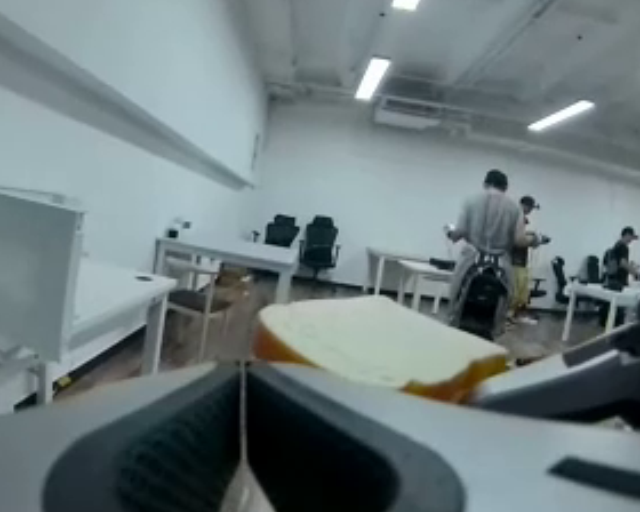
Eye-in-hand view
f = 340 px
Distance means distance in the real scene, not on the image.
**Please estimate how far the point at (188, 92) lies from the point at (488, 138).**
15.9 ft

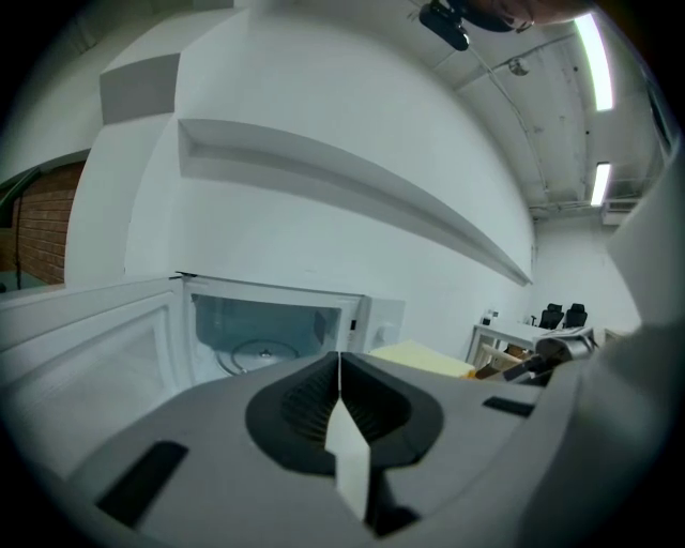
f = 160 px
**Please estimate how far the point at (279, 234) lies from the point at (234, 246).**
0.6 ft

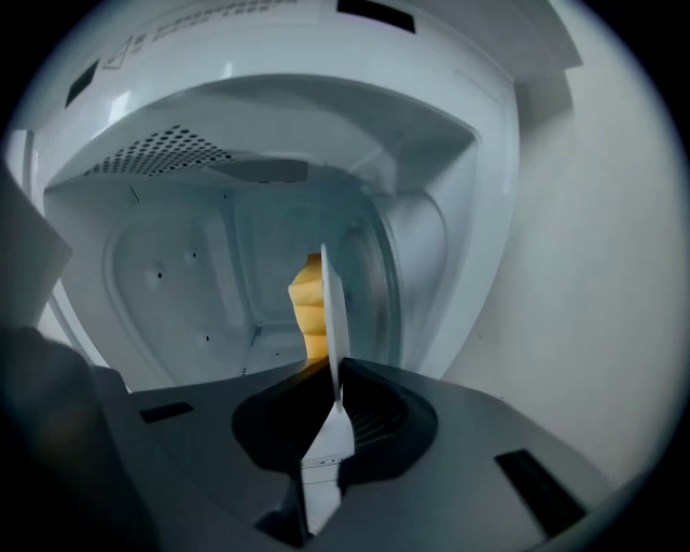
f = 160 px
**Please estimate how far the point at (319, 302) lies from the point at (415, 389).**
0.2 ft

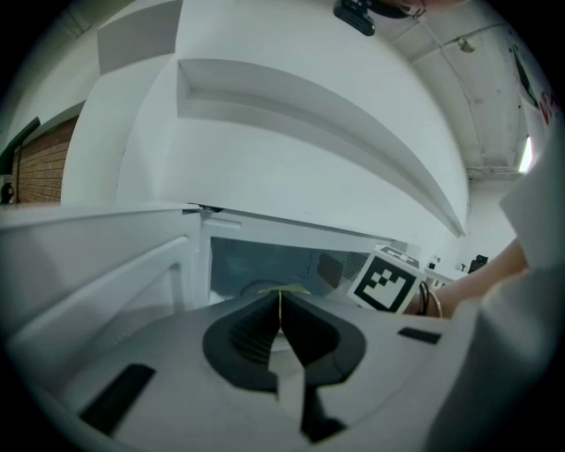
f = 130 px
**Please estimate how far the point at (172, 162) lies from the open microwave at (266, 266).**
1.6 ft

